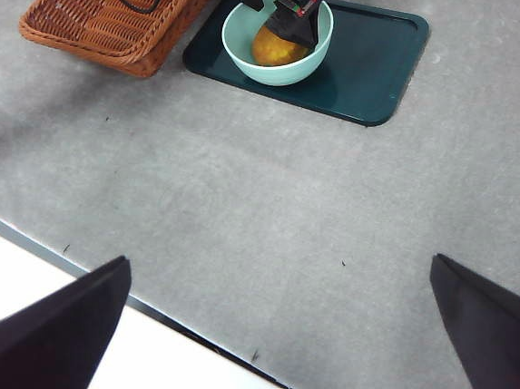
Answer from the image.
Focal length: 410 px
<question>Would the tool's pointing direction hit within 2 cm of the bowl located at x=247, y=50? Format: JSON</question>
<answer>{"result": false}</answer>
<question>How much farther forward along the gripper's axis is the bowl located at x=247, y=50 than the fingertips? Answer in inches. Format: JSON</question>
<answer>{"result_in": 14.9}</answer>
